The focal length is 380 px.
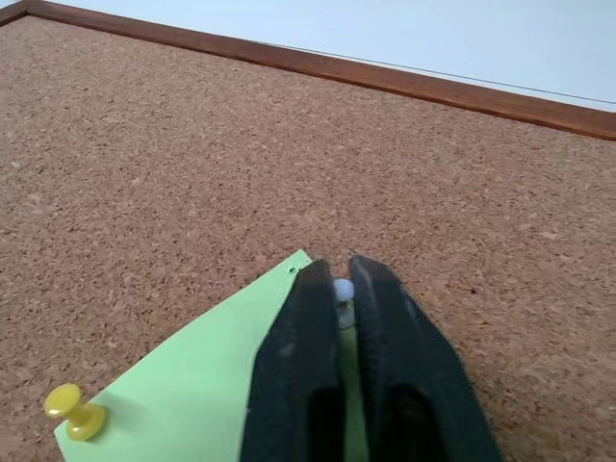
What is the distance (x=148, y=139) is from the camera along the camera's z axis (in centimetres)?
15.8

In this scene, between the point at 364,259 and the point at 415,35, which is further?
the point at 415,35

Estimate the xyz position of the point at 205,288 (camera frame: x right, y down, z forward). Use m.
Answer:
(-0.028, 0.016, 0.111)

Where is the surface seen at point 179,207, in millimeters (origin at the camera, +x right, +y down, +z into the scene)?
(-43, -9, 132)

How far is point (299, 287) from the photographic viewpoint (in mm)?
84

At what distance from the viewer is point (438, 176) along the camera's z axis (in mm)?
139

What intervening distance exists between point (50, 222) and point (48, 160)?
0.037m

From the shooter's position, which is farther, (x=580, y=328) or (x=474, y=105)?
(x=474, y=105)

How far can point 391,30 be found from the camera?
9.72 inches

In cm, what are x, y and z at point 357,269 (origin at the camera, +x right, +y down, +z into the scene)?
(1.3, 0.9, 9.3)

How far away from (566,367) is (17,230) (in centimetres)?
16.8

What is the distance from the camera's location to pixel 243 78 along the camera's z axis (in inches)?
7.41

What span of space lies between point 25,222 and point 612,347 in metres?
0.180

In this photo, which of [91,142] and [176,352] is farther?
[91,142]

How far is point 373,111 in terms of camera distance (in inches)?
6.57

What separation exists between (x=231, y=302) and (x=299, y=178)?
0.055 meters

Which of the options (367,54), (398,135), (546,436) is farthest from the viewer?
(367,54)

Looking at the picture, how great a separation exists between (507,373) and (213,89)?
166mm

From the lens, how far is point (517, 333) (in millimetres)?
99

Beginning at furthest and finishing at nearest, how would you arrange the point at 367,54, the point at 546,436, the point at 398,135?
the point at 367,54, the point at 398,135, the point at 546,436

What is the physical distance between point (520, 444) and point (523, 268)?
0.050 metres

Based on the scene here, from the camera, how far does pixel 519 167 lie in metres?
0.141

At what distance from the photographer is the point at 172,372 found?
0.309ft
